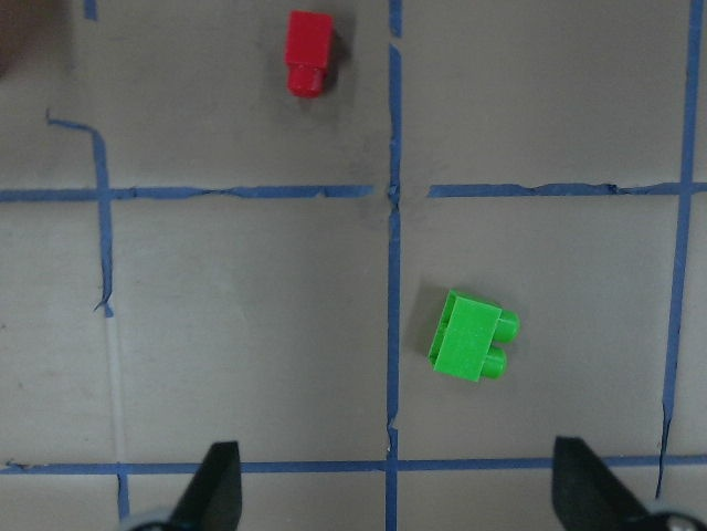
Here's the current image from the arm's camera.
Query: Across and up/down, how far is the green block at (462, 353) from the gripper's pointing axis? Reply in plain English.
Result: Move 7.1 cm right and 3.8 cm down.
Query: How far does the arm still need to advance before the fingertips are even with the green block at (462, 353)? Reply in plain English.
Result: 24.2 cm along the approach axis.
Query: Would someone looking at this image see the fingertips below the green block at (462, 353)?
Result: Yes.
